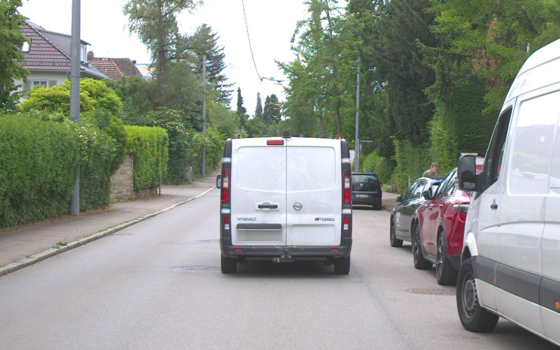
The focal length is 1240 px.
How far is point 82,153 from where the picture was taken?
3275 centimetres

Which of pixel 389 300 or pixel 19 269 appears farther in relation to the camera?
pixel 19 269

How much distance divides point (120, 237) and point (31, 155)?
2.60 meters

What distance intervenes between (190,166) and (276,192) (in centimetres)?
6054

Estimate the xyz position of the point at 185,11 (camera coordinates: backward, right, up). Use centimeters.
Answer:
(-7773, -590, 1012)

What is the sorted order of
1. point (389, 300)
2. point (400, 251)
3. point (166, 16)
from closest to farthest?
point (389, 300), point (400, 251), point (166, 16)

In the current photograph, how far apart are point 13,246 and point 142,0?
52.0 meters

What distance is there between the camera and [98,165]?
36.6 meters

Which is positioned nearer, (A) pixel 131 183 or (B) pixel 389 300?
(B) pixel 389 300

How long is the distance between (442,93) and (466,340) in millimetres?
30707

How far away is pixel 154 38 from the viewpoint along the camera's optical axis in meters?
75.5

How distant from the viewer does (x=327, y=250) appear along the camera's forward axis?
16446mm

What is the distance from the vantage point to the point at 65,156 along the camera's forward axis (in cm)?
3092

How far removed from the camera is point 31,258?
65.7 ft

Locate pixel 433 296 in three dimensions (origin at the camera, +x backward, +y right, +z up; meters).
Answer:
(-14.94, 1.85, -1.45)

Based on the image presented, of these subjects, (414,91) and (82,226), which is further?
(414,91)

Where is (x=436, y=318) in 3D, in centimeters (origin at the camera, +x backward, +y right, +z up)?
(-1273, 160, -146)

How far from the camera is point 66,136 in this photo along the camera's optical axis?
1206 inches

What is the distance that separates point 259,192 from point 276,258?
2.96 ft

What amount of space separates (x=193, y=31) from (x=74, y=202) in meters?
44.9

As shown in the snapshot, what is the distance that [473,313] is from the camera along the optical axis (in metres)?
11.8

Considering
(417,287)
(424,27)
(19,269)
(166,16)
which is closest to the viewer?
(417,287)

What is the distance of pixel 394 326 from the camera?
12.0m
